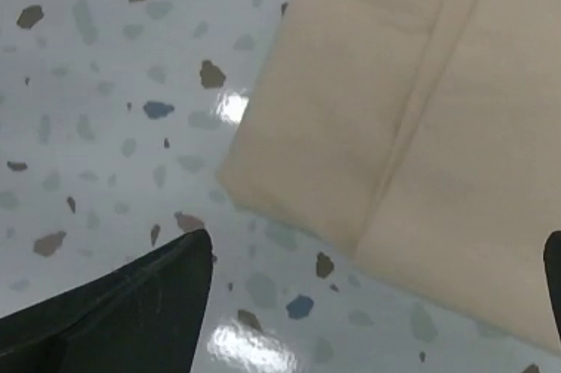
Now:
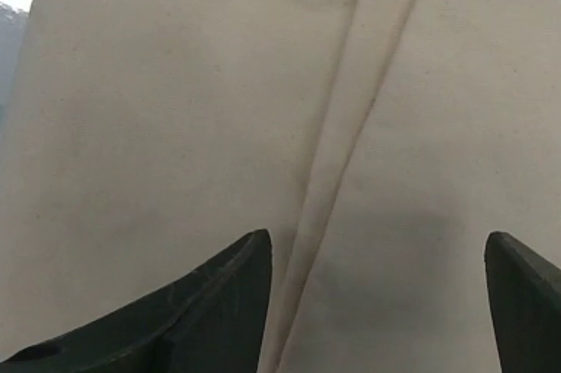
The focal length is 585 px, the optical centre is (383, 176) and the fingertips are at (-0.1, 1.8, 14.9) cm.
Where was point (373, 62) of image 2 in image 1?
[440, 61]
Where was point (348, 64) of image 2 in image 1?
[426, 62]
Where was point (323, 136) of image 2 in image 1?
[410, 100]
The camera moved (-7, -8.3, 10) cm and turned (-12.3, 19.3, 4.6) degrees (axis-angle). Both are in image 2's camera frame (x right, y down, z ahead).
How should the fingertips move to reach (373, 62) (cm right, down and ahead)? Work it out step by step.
In image 1: (440, 61)
Lens distortion: small
With the camera's turn undone = (440, 61) rotated by (12.3, -19.3, -4.6) degrees = (220, -80)
Disparity in x = 220 - 373 = -153 px
Pixels from centre = 220 - 383 = -163 px
Depth = (focal length * move right - pixels from centre * move ahead) / disparity = (585 * (-7) - (-163) * 10) / (-153) = (-4095 - (-1630)) / (-153) = -2465 / (-153) = 16.1 cm
Right of the camera = (x - centre x) * depth / focal length = (373 - 383) * 16.1 / 585 = -0.3 cm
Down from the camera = (y - centre y) * depth / focal length = (62 - 176) * 16.1 / 585 = -3.1 cm
From the fingertips = (right, down, depth) - fingertips = (-0.3, -3.1, 16.1) - (-0.1, 1.8, 14.9) = (-0.2, -4.9, 1.2) cm
Between the fingers? no
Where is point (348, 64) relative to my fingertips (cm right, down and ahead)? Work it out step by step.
In image 1: (426, 62)
Lens distortion: small
With the camera's turn undone = (426, 62) rotated by (12.3, -19.3, -4.6) degrees = (204, -79)
Disparity in x = 204 - 348 = -144 px
Pixels from centre = 204 - 383 = -179 px
Depth = (focal length * move right - pixels from centre * move ahead) / disparity = (585 * (-7) - (-179) * 10) / (-144) = (-4095 - (-1790)) / (-144) = -2305 / (-144) = 16.0 cm
Right of the camera = (x - centre x) * depth / focal length = (348 - 383) * 16.0 / 585 = -1.0 cm
Down from the camera = (y - centre y) * depth / focal length = (64 - 176) * 16.0 / 585 = -3.1 cm
From the fingertips = (right, down, depth) - fingertips = (-1.0, -3.1, 16.0) - (-0.1, 1.8, 14.9) = (-0.9, -4.9, 1.1) cm
Between the fingers? no
